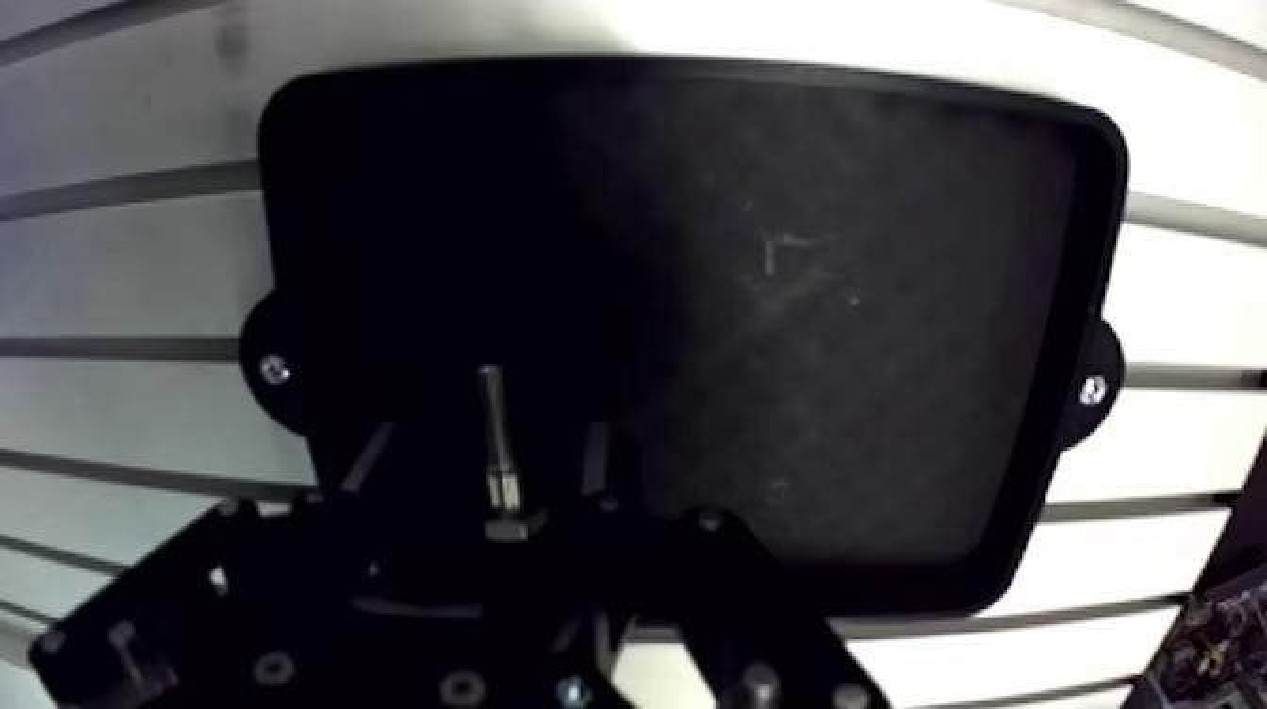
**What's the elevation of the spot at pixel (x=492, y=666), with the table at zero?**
106 mm

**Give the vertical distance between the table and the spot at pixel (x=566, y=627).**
96 mm

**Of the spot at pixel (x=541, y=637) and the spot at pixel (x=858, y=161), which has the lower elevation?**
the spot at pixel (x=858, y=161)

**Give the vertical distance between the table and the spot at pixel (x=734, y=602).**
83 mm

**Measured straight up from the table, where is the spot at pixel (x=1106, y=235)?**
18 mm

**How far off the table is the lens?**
163 mm

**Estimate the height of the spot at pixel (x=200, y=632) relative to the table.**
91 mm

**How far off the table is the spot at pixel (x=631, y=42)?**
0 mm

